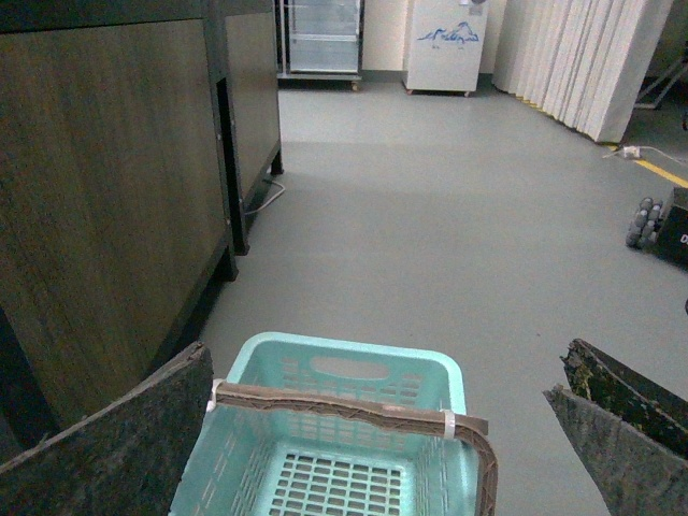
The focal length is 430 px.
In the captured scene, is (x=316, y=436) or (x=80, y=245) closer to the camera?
(x=80, y=245)

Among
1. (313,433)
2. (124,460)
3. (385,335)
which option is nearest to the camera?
(124,460)

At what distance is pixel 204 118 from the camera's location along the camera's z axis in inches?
33.67

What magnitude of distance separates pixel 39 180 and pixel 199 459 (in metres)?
0.308

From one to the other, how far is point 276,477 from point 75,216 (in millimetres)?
429

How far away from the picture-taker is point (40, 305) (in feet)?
1.328

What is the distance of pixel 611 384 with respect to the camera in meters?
0.084

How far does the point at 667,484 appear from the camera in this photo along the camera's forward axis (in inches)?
2.75

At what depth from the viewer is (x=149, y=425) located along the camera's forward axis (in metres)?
0.077

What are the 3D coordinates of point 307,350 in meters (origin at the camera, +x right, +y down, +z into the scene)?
(-0.049, 0.118, 0.586)

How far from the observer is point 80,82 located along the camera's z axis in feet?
1.508

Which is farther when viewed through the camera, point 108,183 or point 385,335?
point 385,335

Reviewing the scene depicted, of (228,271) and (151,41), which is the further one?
(228,271)

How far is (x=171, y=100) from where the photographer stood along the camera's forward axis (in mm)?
696

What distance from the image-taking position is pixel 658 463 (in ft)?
0.234

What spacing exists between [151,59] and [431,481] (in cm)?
69.0

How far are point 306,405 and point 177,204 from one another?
0.505m

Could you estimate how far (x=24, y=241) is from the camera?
15.09 inches

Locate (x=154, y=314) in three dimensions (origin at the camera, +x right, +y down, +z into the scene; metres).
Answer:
(-0.286, 0.076, 0.646)

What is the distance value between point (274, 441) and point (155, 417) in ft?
1.986

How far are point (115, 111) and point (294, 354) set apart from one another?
38.4 centimetres

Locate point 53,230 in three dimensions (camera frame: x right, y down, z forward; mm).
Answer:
(-288, -33, 421)

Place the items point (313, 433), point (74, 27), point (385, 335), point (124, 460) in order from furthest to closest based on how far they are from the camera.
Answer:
1. point (385, 335)
2. point (313, 433)
3. point (74, 27)
4. point (124, 460)
